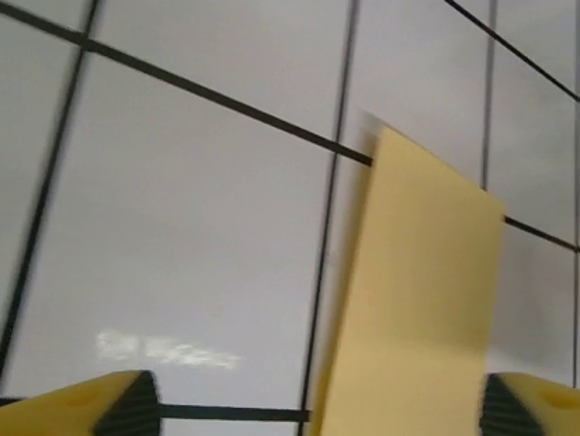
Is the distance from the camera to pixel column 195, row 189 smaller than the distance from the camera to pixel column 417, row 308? Yes
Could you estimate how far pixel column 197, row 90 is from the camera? 18.3cm
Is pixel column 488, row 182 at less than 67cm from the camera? Yes
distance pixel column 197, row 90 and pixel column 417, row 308 13.0cm
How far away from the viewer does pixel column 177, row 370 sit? 17.1cm
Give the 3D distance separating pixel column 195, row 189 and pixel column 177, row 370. 5.6cm
